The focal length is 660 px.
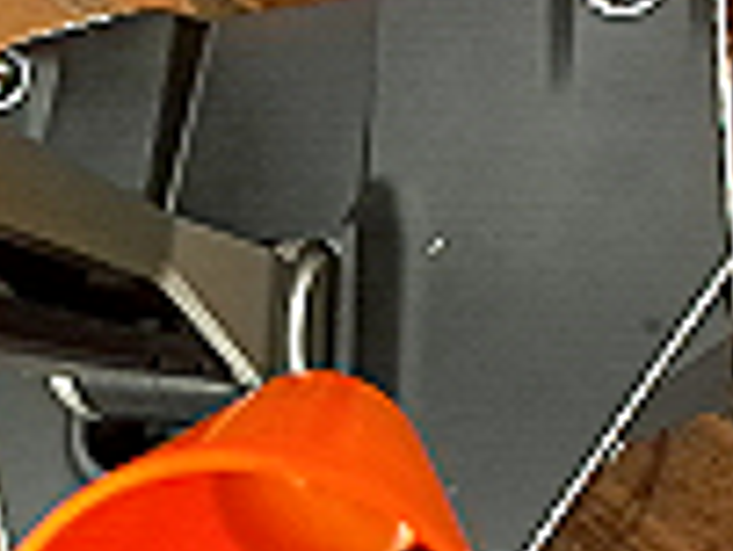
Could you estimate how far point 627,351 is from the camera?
15.28 inches

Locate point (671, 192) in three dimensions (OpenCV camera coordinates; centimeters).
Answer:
(18.6, -5.1, 40.7)

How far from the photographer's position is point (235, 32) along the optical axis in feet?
1.948

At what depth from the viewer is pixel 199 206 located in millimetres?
538

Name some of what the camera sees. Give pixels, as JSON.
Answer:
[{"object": "orange bowl", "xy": [250, 511]}]

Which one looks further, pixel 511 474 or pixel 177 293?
pixel 511 474

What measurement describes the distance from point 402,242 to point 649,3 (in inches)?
8.72

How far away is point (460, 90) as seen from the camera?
463mm

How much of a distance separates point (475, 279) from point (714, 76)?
0.192m

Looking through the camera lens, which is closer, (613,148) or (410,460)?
(410,460)

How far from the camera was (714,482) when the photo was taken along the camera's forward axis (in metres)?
0.629

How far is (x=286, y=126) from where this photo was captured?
1.757 feet

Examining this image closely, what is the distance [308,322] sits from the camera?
372mm

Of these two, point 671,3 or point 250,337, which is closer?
point 250,337

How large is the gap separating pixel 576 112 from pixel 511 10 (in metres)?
0.091

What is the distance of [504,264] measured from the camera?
422 millimetres

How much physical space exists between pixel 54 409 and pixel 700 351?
18.34 inches

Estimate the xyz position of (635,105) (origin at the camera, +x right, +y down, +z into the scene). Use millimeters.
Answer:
(171, -109, 425)
